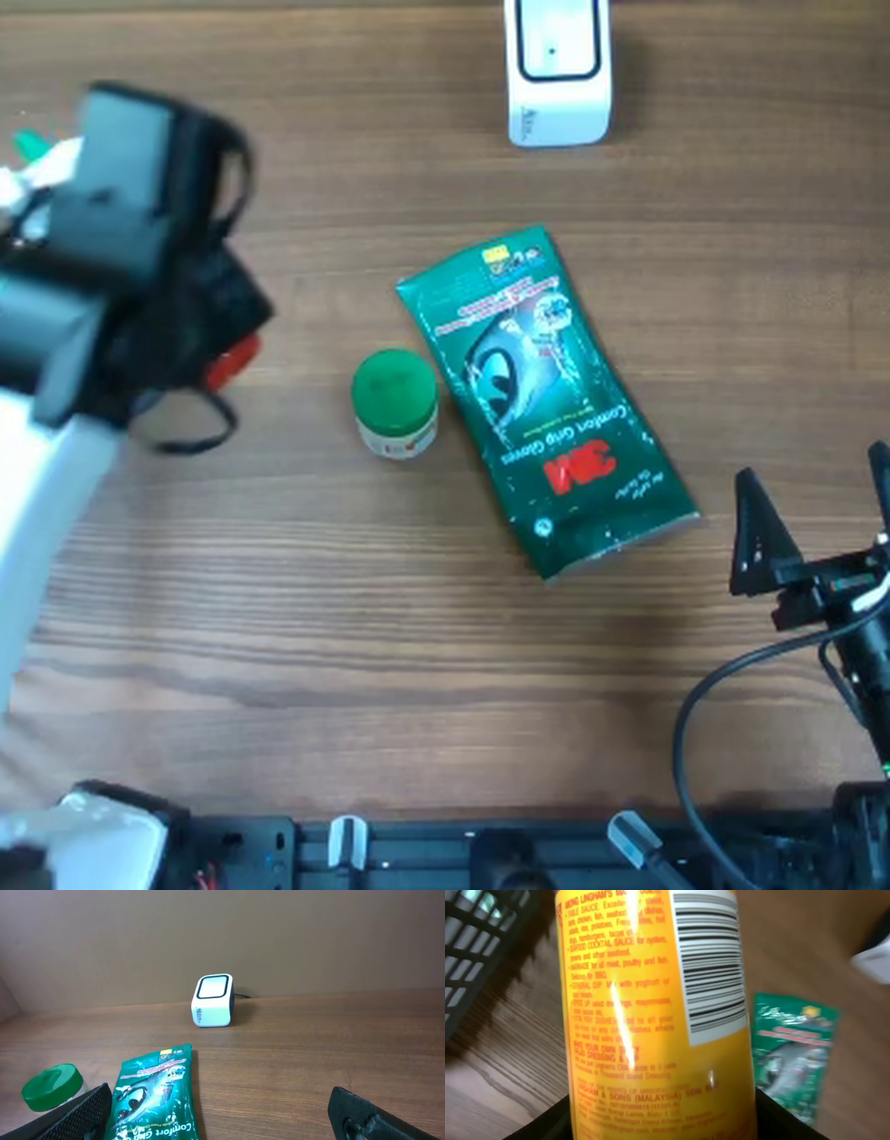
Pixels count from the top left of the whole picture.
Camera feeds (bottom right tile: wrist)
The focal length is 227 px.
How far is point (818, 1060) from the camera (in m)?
0.348
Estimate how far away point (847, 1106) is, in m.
0.377
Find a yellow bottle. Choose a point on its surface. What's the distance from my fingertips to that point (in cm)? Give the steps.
Where the fingertips would meet: pixel (665, 1095), depth ≈ 9.5 cm
Yellow bottle: pixel (647, 1015), depth ≈ 5.3 cm
Ahead = object depth − fingertip depth = 5.3 − 9.5 = -4.2 cm
Right of the fingertips ≈ -0.4 cm
Down from the fingertips ≈ -3.4 cm
Distance = √(ahead² + right² + down²) = √((-4.2)² + (-0.4)² + (-3.4)²) = 5.4 cm
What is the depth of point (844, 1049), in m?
0.374
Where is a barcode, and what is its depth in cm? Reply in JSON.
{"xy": [706, 966], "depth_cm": 5.7}
